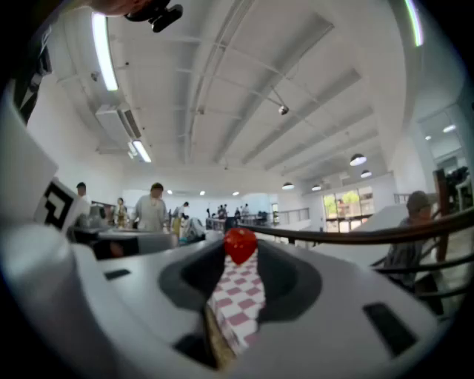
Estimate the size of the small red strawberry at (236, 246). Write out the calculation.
Real span ~ 3.4 cm
Opposite edges: (228, 255), (252, 230)
Apparent span = sqrt((252 - 228)**2 + (255 - 230)**2) = 35 px
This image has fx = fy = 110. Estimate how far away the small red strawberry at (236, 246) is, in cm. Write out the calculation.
Distance from the camera = focal length * real span / apparent span = 110 * 3.4 / 35 = 10.7 cm
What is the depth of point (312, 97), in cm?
211.0
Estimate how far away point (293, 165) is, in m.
5.633
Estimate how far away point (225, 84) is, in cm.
190.4
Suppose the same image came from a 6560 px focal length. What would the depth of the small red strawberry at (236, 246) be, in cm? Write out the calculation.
Distance from the camera = focal length * real span / apparent span = 6560 * 3.4 / 35 = 637.3 cm
